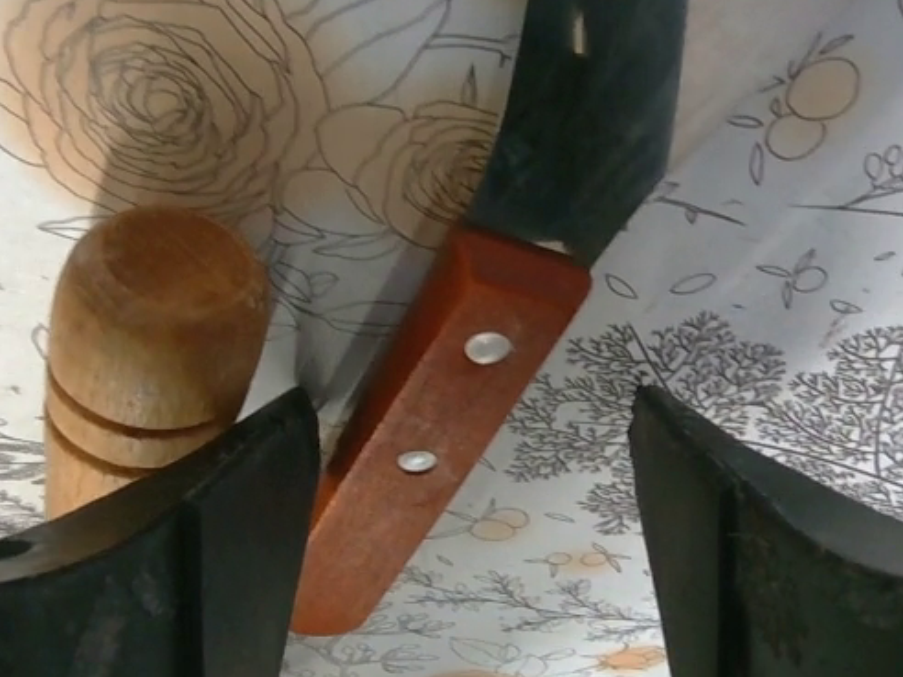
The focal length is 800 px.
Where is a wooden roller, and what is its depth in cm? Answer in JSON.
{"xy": [158, 318], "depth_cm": 10.0}
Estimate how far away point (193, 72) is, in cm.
10.2
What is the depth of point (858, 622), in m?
0.06
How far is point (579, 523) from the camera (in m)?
0.19
